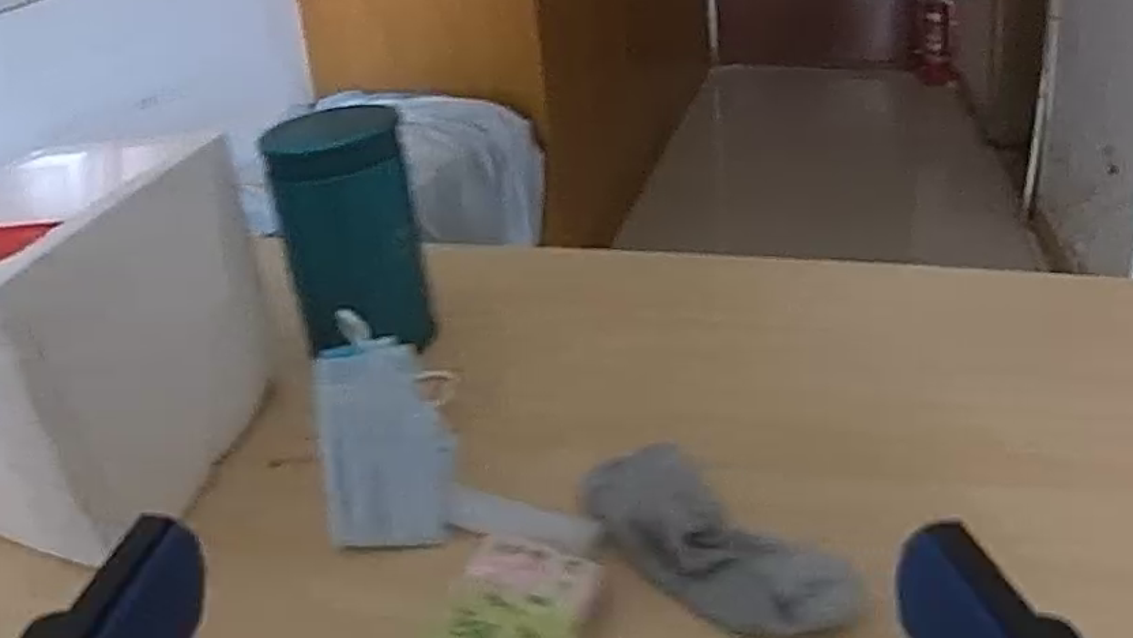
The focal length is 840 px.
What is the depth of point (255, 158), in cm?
171.7
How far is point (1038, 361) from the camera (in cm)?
42.2
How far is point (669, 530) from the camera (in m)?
0.324
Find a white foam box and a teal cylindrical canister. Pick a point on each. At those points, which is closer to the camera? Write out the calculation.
White foam box: pixel (70, 333), depth: about 31.3 cm
Teal cylindrical canister: pixel (350, 221), depth: about 45.5 cm
Compare the depths: 31.3 < 45.5
Closer to the camera: white foam box
